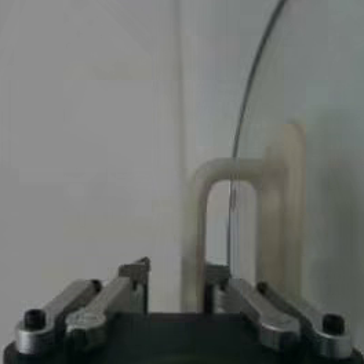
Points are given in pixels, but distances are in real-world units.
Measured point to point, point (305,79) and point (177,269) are 32.1 cm apart.
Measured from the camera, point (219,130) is 38.2 cm away.
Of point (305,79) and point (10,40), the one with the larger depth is point (10,40).
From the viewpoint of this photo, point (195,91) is 45.7 cm away.
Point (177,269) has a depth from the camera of 51.2 cm.
